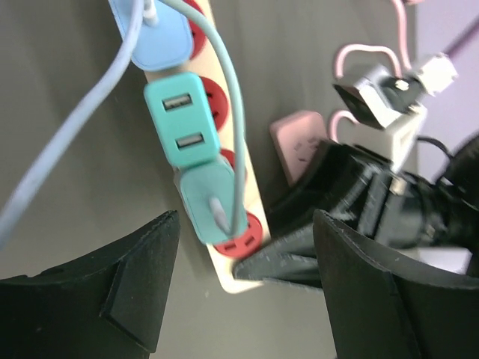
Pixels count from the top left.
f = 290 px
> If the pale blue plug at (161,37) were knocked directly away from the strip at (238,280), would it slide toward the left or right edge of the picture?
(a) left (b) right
a
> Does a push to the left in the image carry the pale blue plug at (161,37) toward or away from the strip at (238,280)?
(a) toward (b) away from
b
